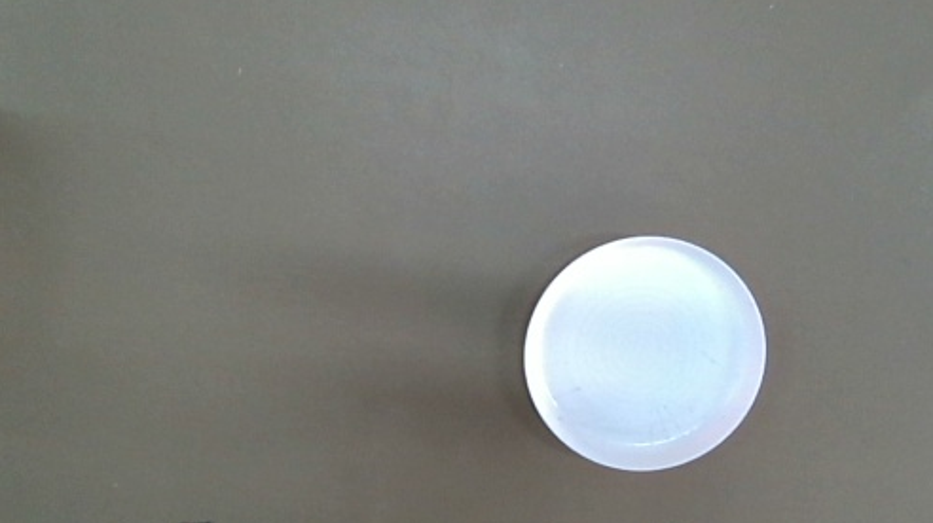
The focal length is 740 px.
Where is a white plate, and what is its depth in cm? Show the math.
Location: (643, 347)
Endpoints: (526, 354), (765, 354)
Span in the image = 765 − 526 = 239 px
Actual span ≈ 18.3 cm
Distance from the camera = focal length × actual span ÷ span in the image = 740 × 18.3 ÷ 239 = 56.7 cm
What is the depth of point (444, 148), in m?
0.560
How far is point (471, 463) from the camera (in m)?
0.597
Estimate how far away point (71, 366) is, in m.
0.588
